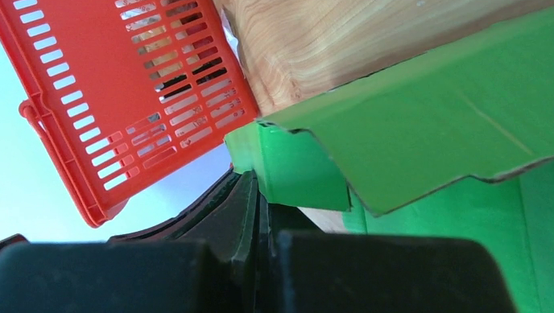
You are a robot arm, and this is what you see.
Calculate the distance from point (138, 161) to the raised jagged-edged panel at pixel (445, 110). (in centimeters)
38.2 cm

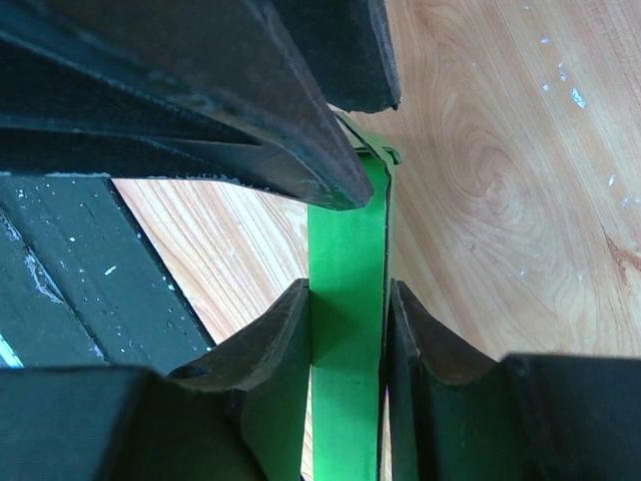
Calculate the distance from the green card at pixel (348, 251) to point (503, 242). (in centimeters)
10.5 cm

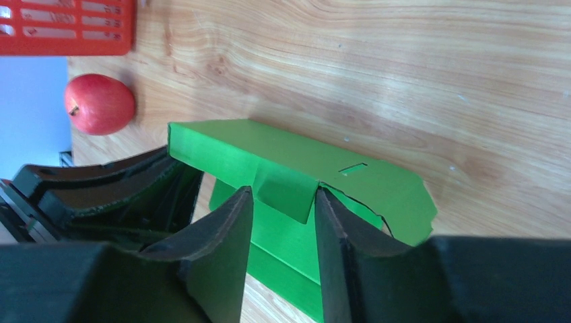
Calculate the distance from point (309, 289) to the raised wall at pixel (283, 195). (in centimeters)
10.5 cm

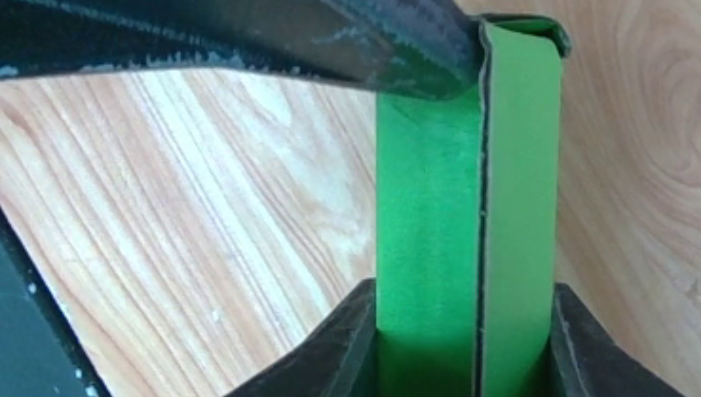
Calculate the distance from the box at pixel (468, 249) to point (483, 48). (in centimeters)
2.5 cm

